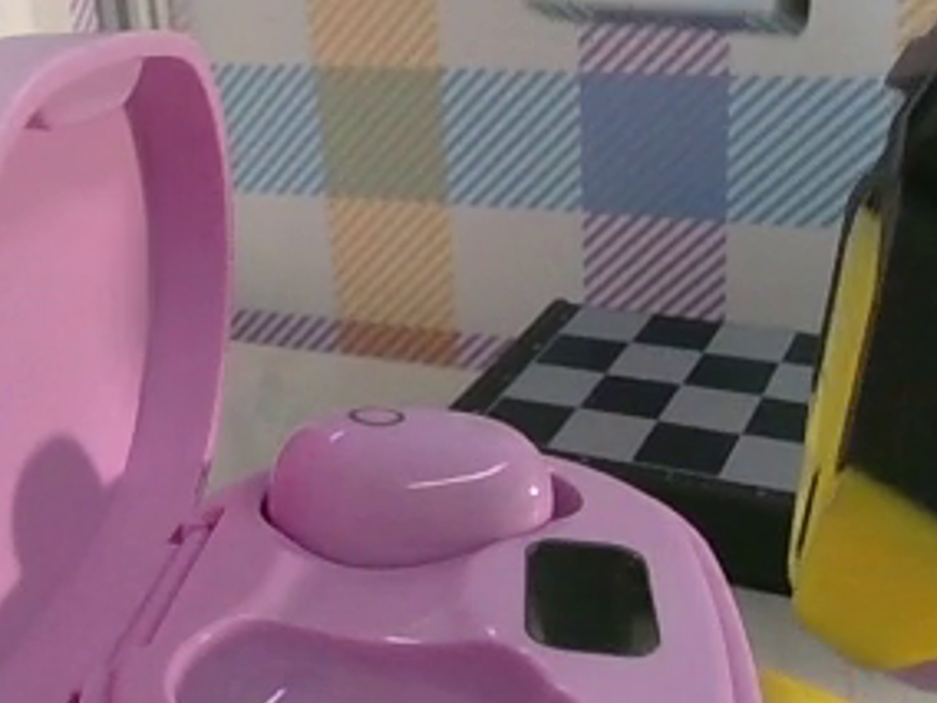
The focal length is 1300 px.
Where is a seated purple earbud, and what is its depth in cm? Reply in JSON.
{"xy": [404, 480], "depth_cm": 9.0}
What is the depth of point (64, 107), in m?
0.080
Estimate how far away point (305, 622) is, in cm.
7.9
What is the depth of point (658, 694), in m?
0.073
